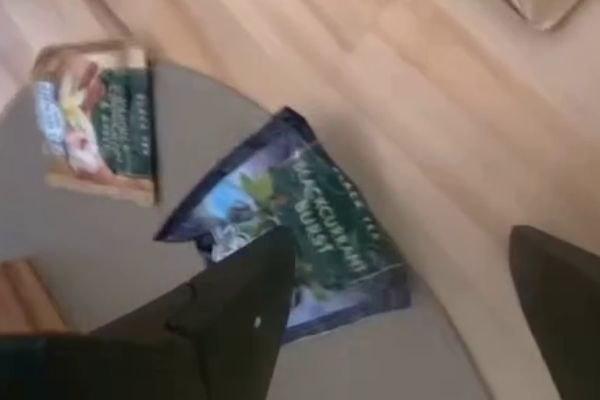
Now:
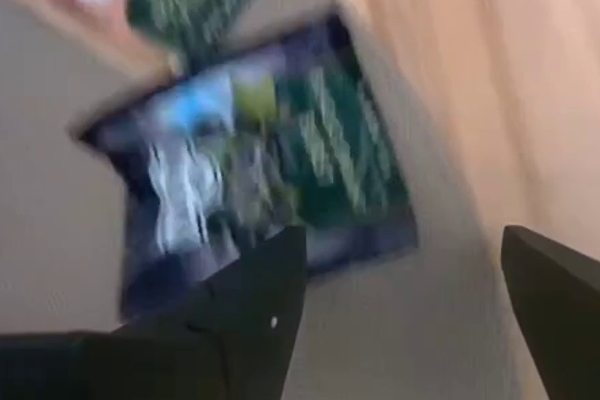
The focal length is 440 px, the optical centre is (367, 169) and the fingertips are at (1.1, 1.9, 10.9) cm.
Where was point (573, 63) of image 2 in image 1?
[273, 54]
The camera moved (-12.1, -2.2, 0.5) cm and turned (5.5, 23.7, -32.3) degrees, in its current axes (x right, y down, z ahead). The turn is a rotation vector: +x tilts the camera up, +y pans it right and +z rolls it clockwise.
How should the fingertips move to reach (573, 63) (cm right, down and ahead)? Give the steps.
Match in image 1: (273, 54)
Lens distortion: small
With the camera's turn undone = (273, 54) rotated by (-5.5, -23.7, 32.3) degrees = (150, -8)
Shift in x = 150 - 573 = -423 px
Pixels from centre = 150 - 367 = -217 px
Depth = (focal length × move right - pixels from centre × move ahead) / shift = (440 × (-12.1) - (-217) × 0.5) / (-423) = (-5324 - (-108.5)) / (-423) = -5215.5 / (-423) = 12.3 cm
Right of the camera = (x - centre x) × depth / focal length = (573 - 367) × 12.3 / 440 = 5.8 cm
Down from the camera = (y - centre y) × depth / focal length = (63 - 169) × 12.3 / 440 = -3.0 cm
From the fingertips = (right, down, depth) - fingertips = (5.8, -3.0, 12.3) - (1.1, 1.9, 10.9) = (4.7, -4.9, 1.4) cm
Would the fingertips close on that exact spot? no
